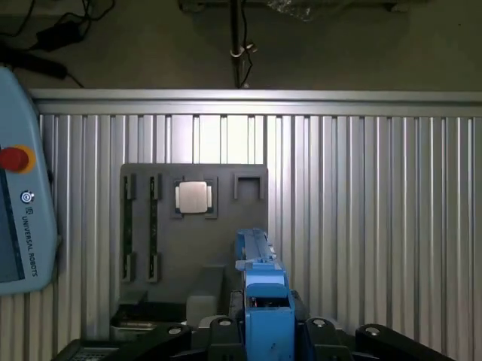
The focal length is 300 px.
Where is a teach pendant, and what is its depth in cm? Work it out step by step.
Pixel: (22, 218)
Endpoints: (28, 96), (28, 291)
Size in the image = 291 - 96 = 195 px
Actual size ≈ 25.6 cm
Distance from the camera = focal length × actual size / size in the image = 300 × 25.6 / 195 = 39.4 cm
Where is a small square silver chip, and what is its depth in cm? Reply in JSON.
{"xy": [193, 197], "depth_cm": 39.6}
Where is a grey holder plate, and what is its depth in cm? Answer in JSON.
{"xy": [192, 241], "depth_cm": 40.9}
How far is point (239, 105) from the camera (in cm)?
42.3
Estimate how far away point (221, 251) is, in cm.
40.9
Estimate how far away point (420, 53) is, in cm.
125.7
